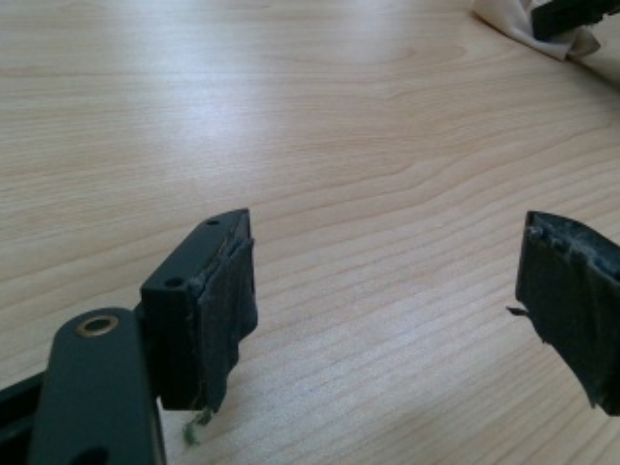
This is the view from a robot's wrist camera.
Query: Depth to pixel (121, 28), please.
1: 21.8 centimeters 2: 32.9 centimeters
Result: 1
Query: camera-to-pixel (8, 119) minus camera-to-pixel (343, 287)?
1: 21.9 centimeters 2: 2.6 centimeters 3: 10.7 centimeters 4: 5.2 centimeters
Result: 2
Query: Estimate, in the real 3D scene, the distance from pixel (570, 328) to pixel (607, 78).
1: 30.1 centimeters 2: 17.2 centimeters
Result: 1
Query: Is pixel (570, 328) less than 11 centimeters out from the lens?
1: No 2: Yes
Result: 2
Query: Let me know the depth of pixel (299, 20).
1: 15.2 centimeters 2: 25.8 centimeters
Result: 2
